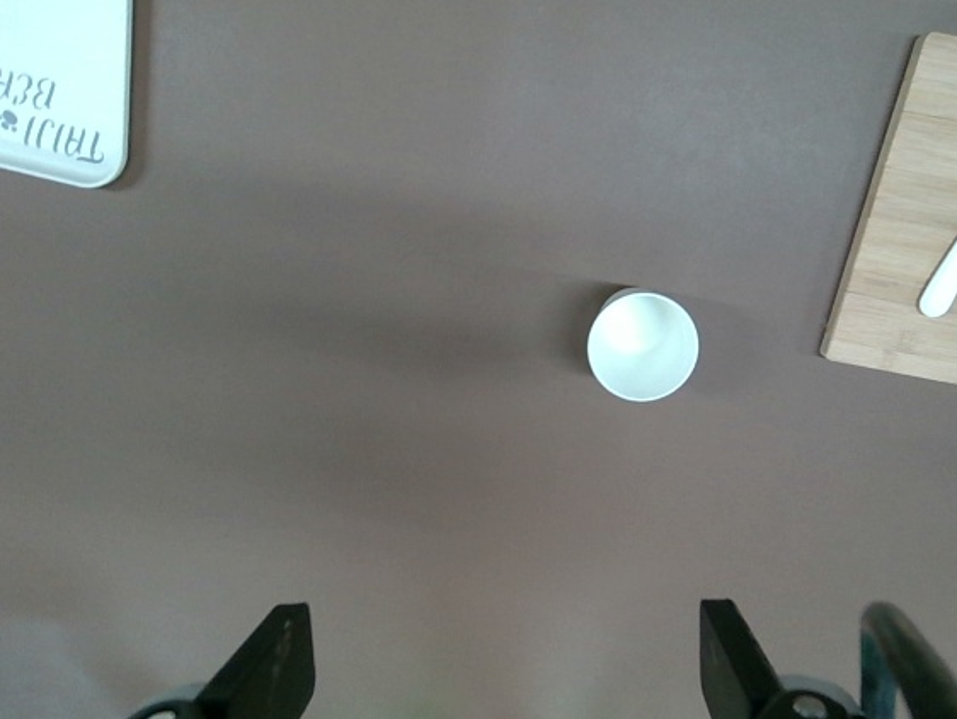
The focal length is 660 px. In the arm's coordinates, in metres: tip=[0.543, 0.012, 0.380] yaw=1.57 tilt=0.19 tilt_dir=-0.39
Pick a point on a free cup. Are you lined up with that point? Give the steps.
Free cup: at (642, 345)
Going straight down, the gripper lands at: (564, 309)
Gap right in the picture ~ 0.063 m
Gap up in the picture ~ -0.025 m
Picture right, in the arm's axes = (cos(yaw), sin(yaw)) = (cos(1.57), sin(1.57)) = (0.001, 1.000)
Picture up, in the arm's axes = (-sin(yaw), cos(yaw)) = (-1.000, 0.001)
Move = gap right * picture right + gap up * picture up = 0.063 * (0.001, 1.000) + (-0.025) * (-1.000, 0.001) = (0.025, 0.063) m
New position = tip + move = (0.543, 0.012) + (0.025, 0.063) = (0.568, 0.075) m
Distance to move = sqrt(0.025**2 + 0.063**2) = 0.068 m
Lined up (within 0.02 m)? 0.068 >= 0.02, so no
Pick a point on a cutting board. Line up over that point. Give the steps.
Cutting board: at (884, 247)
Going straight down, the gripper lands at: (564, 309)
Gap right in the picture ~ 0.242 m
Gap up in the picture ~ 0.049 m
Picture right, in the arm's axes = (cos(yaw), sin(yaw)) = (cos(1.57), sin(1.57)) = (0.001, 1.000)
Picture up, in the arm's axes = (-sin(yaw), cos(yaw)) = (-1.000, 0.001)
Move = gap right * picture right + gap up * picture up = 0.242 * (0.001, 1.000) + 0.049 * (-1.000, 0.001) = (-0.049, 0.242) m
New position = tip + move = (0.543, 0.012) + (-0.049, 0.242) = (0.494, 0.254) m
Distance to move = sqrt((-0.049)**2 + 0.242**2) = 0.247 m
Lined up already (within 0.02 m)? 0.247 >= 0.02, so no
